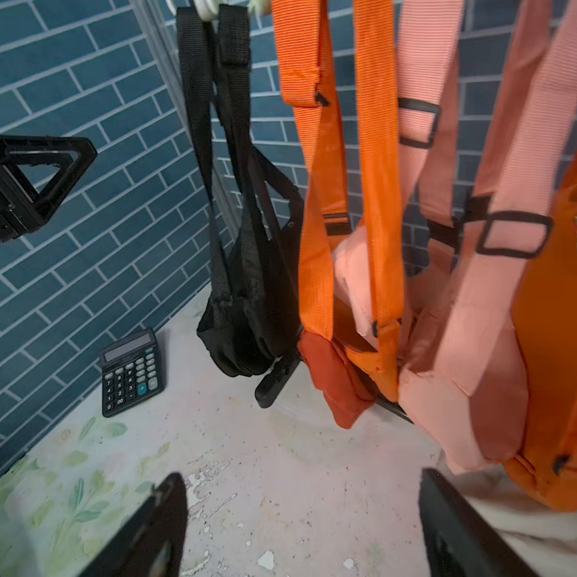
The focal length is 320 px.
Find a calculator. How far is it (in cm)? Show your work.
Position in the image: (130, 359)
Edge pixels: (101, 383), (160, 358)
Span in pixels = sqrt((160 - 101)**2 + (383 - 358)**2) = 64 px
Physical span ~ 12.1 cm
Depth = focal length * physical span / span in pixels = 320 * 12.1 / 64 = 60.5 cm
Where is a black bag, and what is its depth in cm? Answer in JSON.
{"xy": [248, 327], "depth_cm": 46.9}
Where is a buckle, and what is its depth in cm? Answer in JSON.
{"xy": [505, 215], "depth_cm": 21.3}
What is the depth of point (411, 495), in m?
0.411
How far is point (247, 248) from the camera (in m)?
0.413
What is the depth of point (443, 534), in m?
0.075
